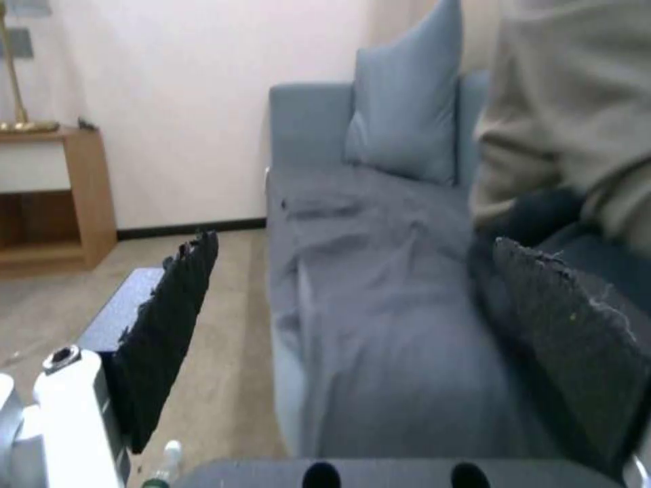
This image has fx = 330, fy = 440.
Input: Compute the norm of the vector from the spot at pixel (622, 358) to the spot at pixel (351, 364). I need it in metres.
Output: 0.33 m
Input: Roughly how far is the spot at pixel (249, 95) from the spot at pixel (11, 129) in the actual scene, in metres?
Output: 0.97 m
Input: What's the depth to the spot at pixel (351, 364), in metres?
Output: 0.39 m
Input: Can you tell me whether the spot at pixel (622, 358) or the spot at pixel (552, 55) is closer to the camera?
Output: The spot at pixel (622, 358)
